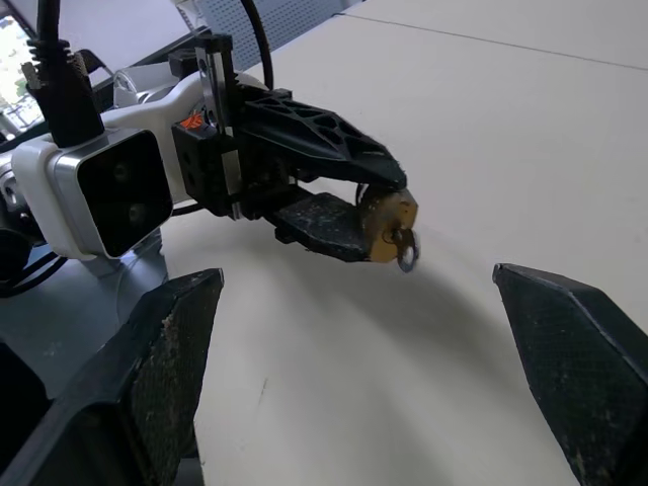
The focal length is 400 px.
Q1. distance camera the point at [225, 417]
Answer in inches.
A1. 8.5 inches

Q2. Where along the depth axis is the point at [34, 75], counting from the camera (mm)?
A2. 130 millimetres

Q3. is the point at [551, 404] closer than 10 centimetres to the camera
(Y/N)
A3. Y

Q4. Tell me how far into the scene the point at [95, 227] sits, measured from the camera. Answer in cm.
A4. 13.9 centimetres

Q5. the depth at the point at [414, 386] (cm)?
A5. 18.9 centimetres

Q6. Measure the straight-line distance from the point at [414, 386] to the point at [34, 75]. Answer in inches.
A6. 7.7 inches

